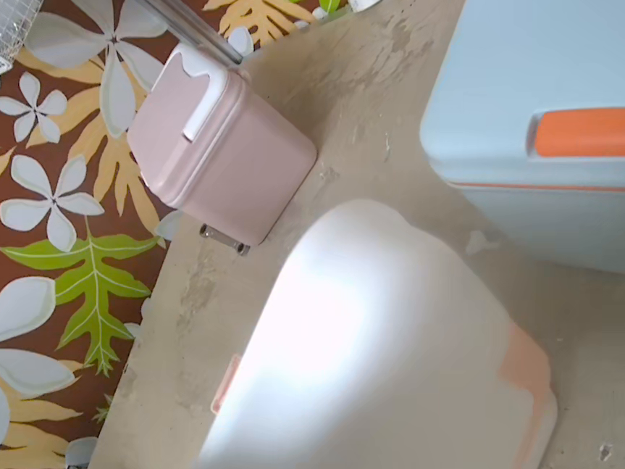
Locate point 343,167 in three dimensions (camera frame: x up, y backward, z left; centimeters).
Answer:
(7.2, -57.9, -3.5)

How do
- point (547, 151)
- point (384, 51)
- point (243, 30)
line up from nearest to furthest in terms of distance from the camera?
1. point (547, 151)
2. point (384, 51)
3. point (243, 30)

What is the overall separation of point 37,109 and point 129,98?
0.495ft

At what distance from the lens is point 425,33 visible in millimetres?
571

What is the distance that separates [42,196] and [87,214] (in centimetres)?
7.3

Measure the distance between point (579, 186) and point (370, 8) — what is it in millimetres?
517

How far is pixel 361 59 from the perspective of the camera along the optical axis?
25.19 inches

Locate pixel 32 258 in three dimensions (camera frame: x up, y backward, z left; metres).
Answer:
(-0.035, -0.734, 0.431)

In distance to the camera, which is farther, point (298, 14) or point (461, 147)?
point (298, 14)

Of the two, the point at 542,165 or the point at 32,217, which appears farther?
the point at 32,217

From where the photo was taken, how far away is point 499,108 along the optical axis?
25.0 cm

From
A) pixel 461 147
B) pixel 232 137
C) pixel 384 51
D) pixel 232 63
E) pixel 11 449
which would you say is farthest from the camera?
pixel 232 63

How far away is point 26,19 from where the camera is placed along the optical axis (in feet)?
1.942

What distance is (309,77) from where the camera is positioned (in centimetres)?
71.3

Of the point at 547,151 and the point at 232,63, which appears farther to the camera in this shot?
the point at 232,63

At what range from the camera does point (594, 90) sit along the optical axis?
0.218m

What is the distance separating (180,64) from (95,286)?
38.3 centimetres

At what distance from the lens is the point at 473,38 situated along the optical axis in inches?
11.11

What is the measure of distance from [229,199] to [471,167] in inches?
14.23

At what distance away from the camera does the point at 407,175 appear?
0.502m

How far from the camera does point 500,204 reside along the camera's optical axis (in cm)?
28.9

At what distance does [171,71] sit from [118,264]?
340 mm

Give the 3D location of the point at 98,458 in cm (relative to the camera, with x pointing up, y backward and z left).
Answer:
(-31.9, -71.4, 32.8)
